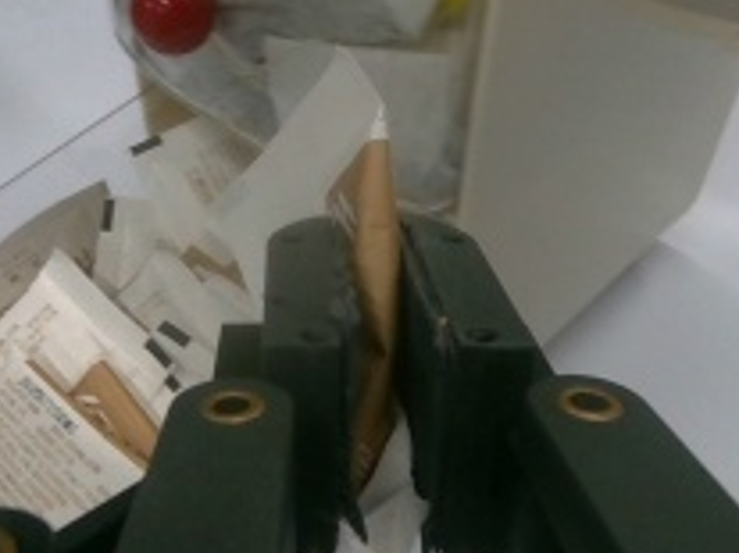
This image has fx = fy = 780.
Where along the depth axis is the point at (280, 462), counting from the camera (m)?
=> 0.063
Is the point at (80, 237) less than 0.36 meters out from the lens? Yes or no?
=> Yes.
